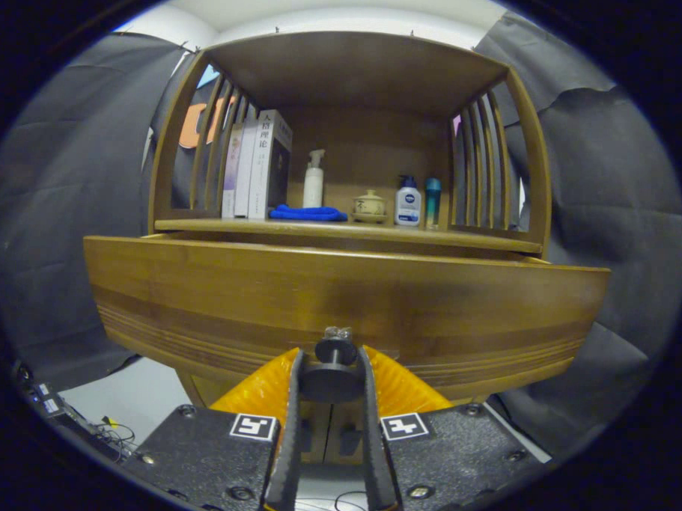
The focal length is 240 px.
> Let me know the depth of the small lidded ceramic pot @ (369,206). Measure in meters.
approx. 0.593 meters
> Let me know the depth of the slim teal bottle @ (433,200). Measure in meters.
approx. 0.608 meters
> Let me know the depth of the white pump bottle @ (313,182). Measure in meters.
approx. 0.580 meters
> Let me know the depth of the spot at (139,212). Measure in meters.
approx. 0.767 meters
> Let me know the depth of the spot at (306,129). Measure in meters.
approx. 0.624 meters
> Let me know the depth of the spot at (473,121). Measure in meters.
approx. 0.409 meters
